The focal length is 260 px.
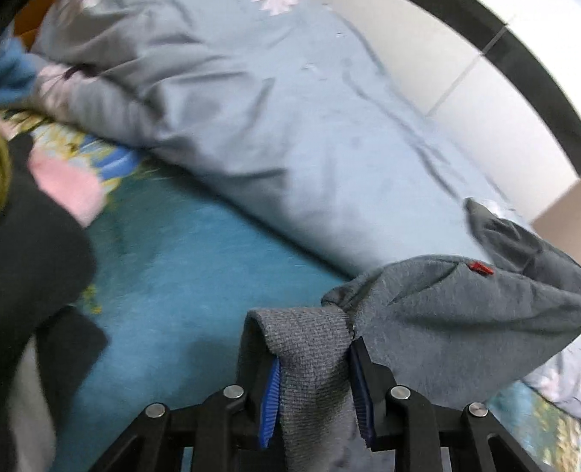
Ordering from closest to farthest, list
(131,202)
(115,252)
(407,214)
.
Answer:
1. (115,252)
2. (131,202)
3. (407,214)

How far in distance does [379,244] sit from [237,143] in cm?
14.9

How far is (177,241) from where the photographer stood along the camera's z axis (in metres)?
0.198

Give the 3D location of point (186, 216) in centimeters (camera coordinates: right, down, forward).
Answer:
(-9.0, -1.9, 21.6)

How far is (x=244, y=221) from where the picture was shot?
0.780ft

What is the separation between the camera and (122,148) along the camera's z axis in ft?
0.780

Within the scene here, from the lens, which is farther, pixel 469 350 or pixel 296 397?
pixel 469 350

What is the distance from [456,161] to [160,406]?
93.9 centimetres

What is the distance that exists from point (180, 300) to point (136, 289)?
0.035 m

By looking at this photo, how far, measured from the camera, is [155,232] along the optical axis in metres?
0.196

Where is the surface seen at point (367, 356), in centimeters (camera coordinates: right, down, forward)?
(3.0, 4.7, 9.4)

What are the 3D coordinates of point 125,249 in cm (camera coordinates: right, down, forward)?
(-12.9, 0.6, 17.6)

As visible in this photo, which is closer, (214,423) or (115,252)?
(214,423)

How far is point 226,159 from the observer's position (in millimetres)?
206

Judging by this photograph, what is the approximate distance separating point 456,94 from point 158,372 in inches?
66.17

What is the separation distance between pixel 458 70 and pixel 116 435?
1739 mm

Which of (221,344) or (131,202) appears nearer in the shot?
(221,344)

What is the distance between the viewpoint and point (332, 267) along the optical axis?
0.244 m

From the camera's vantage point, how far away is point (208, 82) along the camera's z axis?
0.209 meters

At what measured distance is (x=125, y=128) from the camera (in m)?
0.219

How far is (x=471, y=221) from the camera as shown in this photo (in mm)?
404

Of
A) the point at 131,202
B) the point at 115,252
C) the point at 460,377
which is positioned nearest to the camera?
the point at 460,377

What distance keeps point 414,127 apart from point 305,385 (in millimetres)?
828
